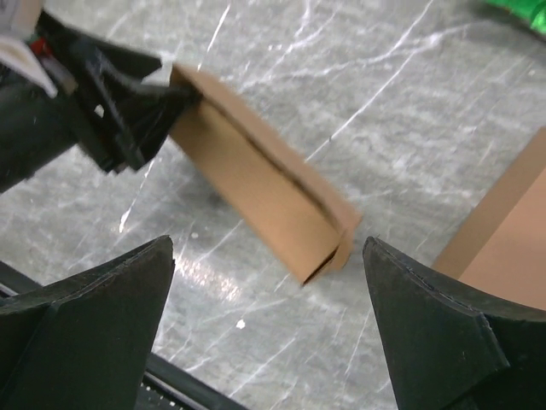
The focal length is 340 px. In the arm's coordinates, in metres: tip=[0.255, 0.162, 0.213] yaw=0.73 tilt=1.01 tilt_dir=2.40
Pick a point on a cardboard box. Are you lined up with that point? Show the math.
Cardboard box: pixel (291, 207)
Where the gripper would land if it went straight down: (307, 245)
Gap right in the image ≈ -0.004 m
Gap up in the image ≈ 0.029 m
Image right, in the arm's axes = (cos(yaw), sin(yaw)) = (cos(0.73), sin(0.73)) = (0.745, 0.667)
Image up, in the arm's axes = (-sin(yaw), cos(yaw)) = (-0.667, 0.745)
Move = gap right × image right + gap up × image up = -0.004 × (0.745, 0.667) + 0.029 × (-0.667, 0.745) = (-0.022, 0.019) m
Goal = tip + move = (0.255, 0.162) + (-0.022, 0.019) = (0.233, 0.181) m
Distance to move = √((-0.022)² + 0.019²) = 0.029 m
Lined up (within 0.02 m)? 0.029 ≥ 0.02, so no
